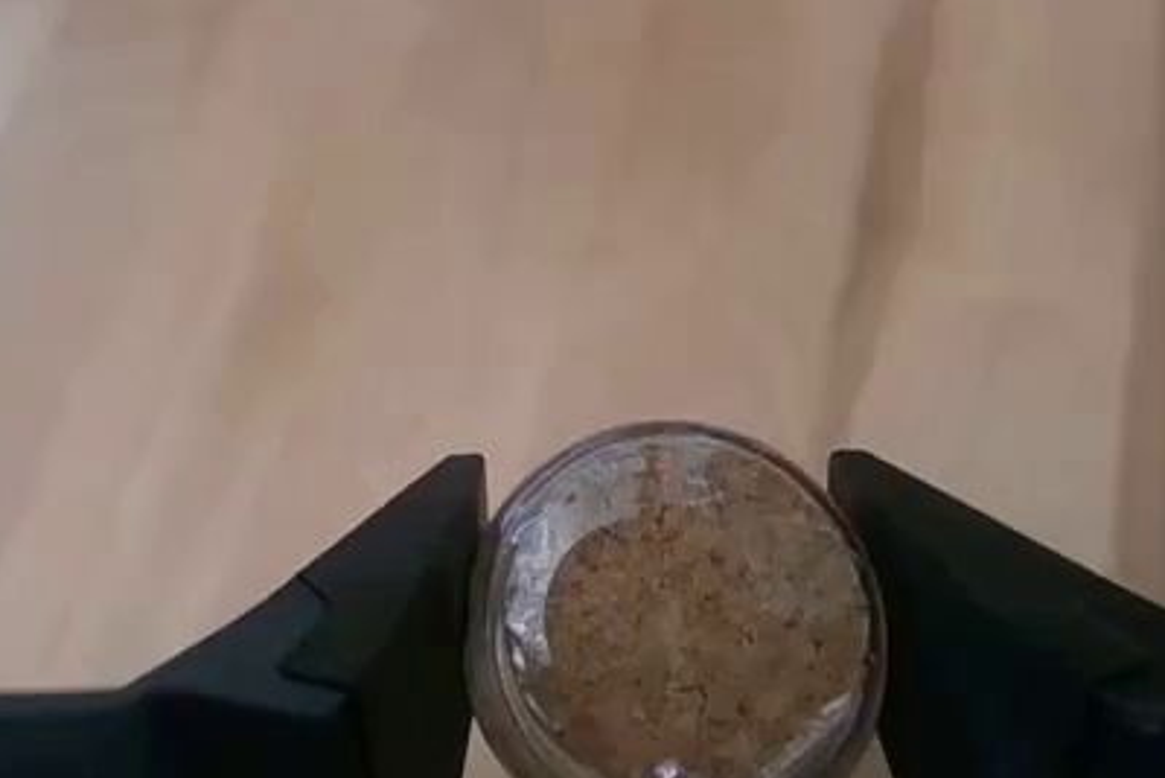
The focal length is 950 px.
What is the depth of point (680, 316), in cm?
17.0
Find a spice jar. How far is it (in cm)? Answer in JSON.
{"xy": [674, 598], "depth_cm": 7.9}
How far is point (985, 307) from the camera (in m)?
0.16
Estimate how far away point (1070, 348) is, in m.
0.16
